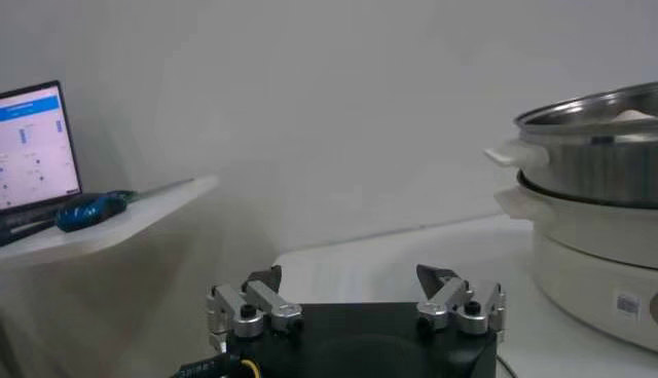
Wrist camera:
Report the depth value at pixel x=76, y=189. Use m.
0.641
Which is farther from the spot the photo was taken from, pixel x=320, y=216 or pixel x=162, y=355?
pixel x=162, y=355
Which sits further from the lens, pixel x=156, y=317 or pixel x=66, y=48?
pixel x=156, y=317
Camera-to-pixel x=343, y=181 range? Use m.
0.713
